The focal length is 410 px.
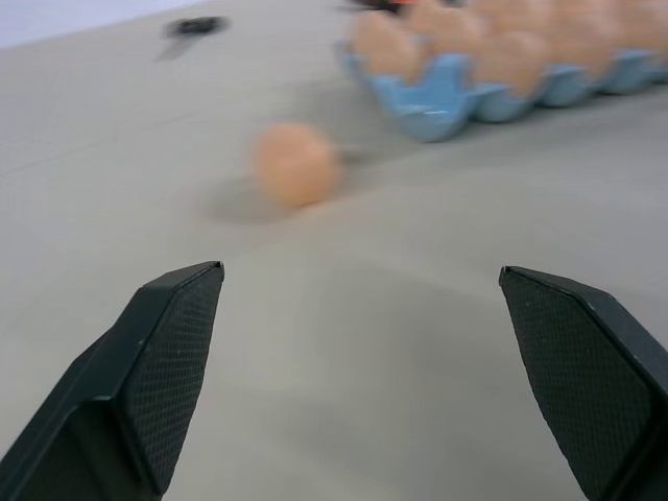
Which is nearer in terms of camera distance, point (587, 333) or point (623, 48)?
point (587, 333)

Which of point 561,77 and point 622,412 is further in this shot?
point 561,77

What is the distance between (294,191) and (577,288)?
164mm

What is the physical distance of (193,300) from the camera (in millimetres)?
81

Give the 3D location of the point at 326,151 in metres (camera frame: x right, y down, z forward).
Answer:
(-0.004, -0.055, 0.227)

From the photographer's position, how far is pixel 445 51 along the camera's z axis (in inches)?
10.40

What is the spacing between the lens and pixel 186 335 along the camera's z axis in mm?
76

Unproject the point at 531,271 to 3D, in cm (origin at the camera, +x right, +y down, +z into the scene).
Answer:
(4.7, 0.5, 9.6)

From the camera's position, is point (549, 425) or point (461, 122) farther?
point (461, 122)

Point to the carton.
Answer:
(450, 95)

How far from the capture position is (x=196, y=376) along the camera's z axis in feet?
0.274

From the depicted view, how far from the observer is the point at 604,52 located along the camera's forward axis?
23.2 centimetres

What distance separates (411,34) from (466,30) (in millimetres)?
36

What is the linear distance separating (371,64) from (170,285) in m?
0.236

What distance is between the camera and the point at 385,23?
0.271 m

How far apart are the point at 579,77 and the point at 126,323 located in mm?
274

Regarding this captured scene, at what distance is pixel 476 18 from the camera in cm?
26.5

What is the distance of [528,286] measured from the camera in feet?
0.297
